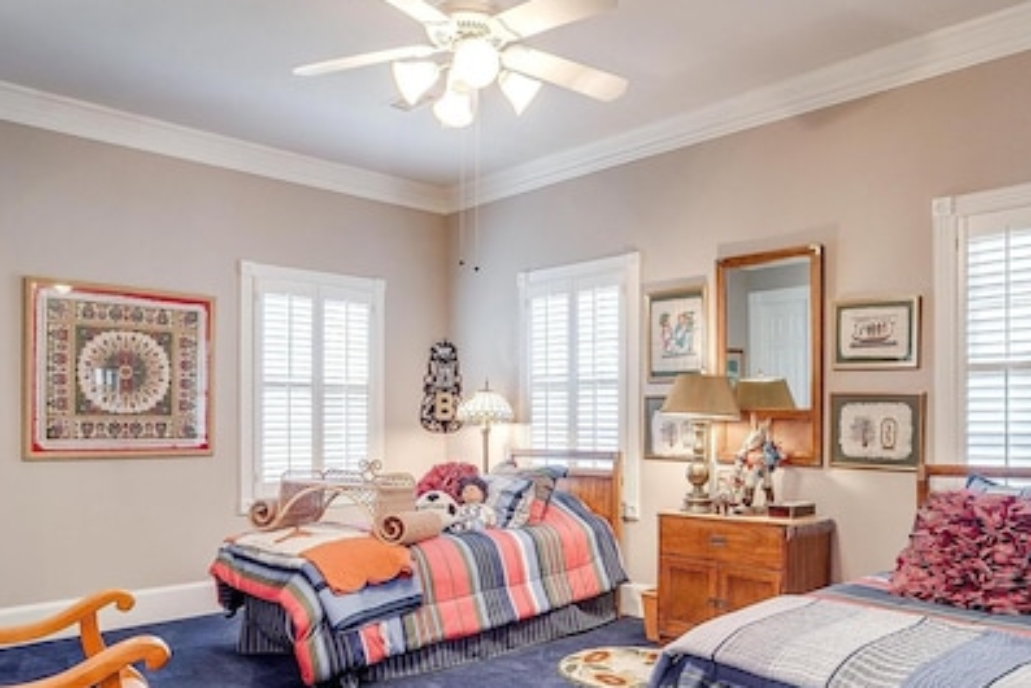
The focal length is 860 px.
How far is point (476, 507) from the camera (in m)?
4.730
